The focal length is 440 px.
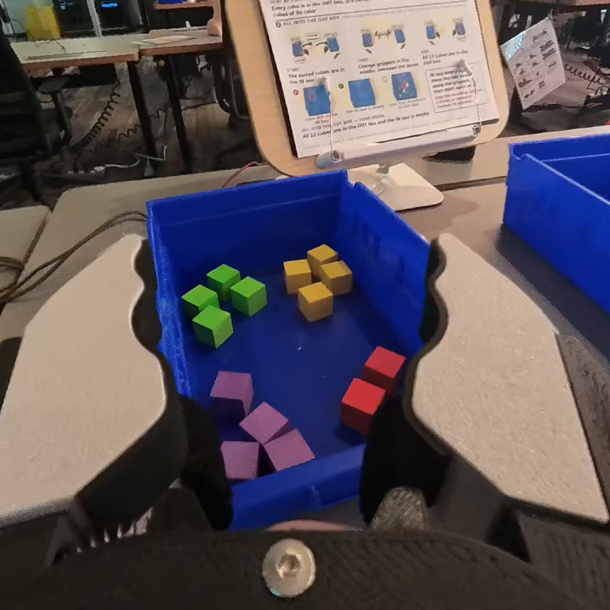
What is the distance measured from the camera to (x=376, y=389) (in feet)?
1.103

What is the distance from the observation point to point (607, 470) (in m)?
0.067

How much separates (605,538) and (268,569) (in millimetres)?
43

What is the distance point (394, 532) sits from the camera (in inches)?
2.23

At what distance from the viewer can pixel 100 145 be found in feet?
9.523

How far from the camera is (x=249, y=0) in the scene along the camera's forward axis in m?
0.444

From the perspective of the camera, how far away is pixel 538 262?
1.647 ft

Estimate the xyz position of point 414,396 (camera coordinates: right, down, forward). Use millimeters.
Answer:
(18, 15, 77)

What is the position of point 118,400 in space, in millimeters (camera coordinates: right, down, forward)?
(-32, 15, 75)

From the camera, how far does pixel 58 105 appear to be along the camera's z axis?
71.99 inches

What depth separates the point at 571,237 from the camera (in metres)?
0.451

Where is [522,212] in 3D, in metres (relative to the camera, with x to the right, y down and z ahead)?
(0.258, -0.115, 0.520)

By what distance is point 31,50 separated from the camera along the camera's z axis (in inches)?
83.43

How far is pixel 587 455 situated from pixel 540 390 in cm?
1.2
